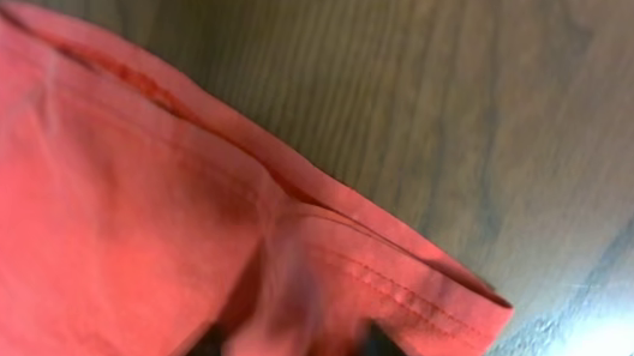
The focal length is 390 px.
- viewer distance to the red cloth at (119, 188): 0.197 metres.
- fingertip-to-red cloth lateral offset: Left 0.087 metres.
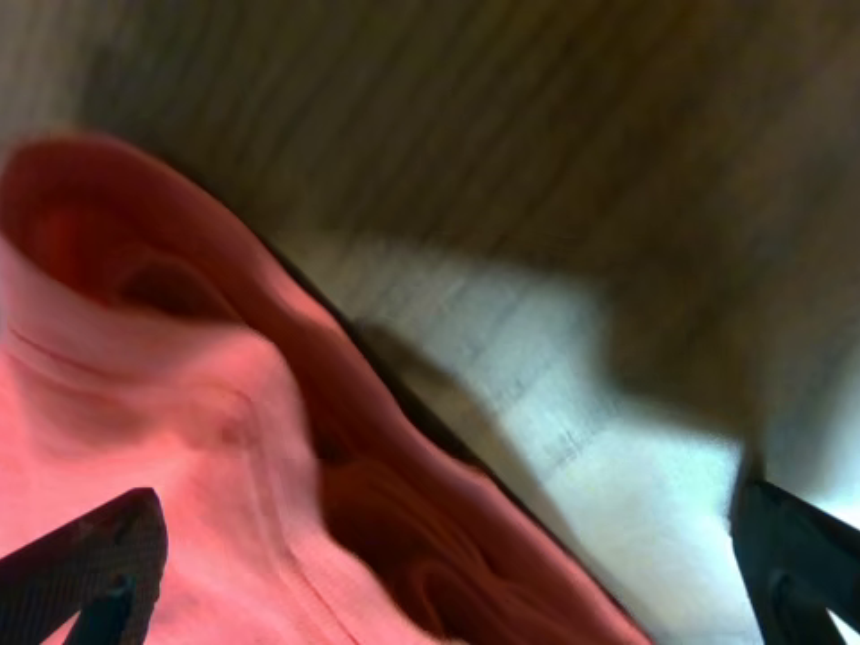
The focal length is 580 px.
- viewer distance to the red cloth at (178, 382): 0.105 metres.
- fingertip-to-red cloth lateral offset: Left 0.049 metres.
